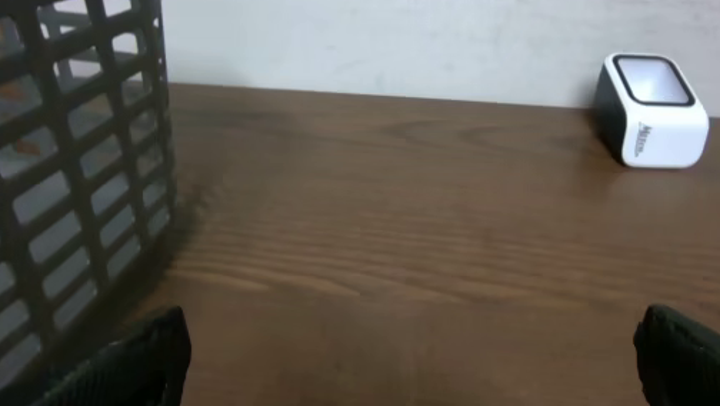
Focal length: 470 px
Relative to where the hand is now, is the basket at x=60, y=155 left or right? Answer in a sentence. Compared with the jaws, the basket at x=60, y=155 is off to the left.
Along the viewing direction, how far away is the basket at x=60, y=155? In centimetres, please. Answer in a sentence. The camera is separated from the basket at x=60, y=155 by 20.3 centimeters.
